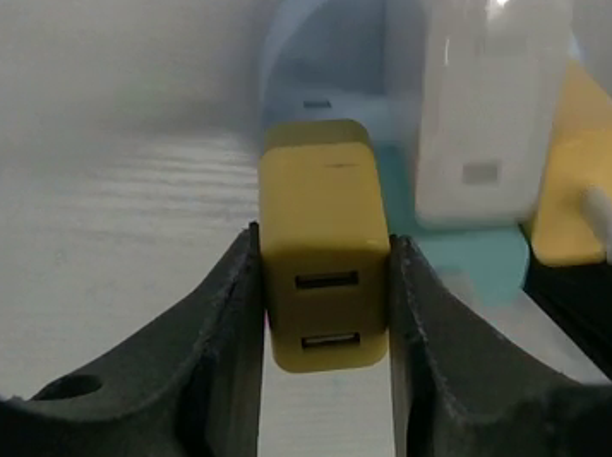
End to end, the separate yellow plug at (323, 223) spans about 5 cm.
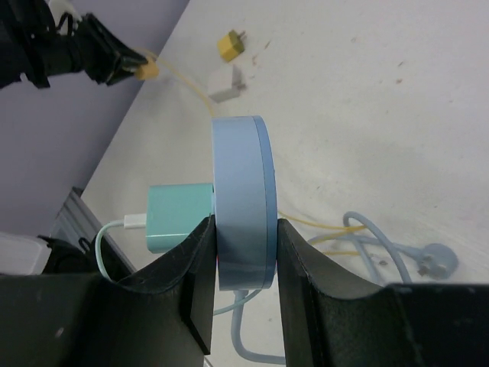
End to end, the round light-blue plastic socket at (243, 162) spans about 8 cm.
